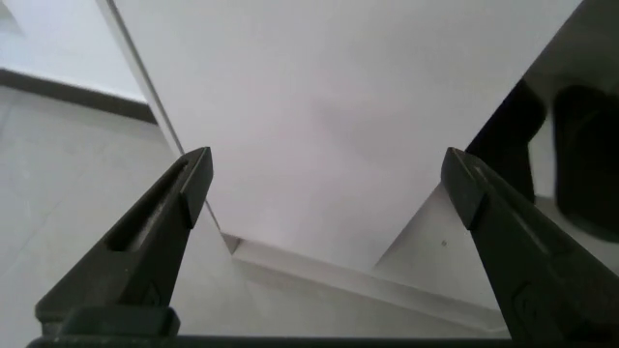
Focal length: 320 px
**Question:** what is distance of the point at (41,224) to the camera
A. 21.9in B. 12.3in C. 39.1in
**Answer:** A.

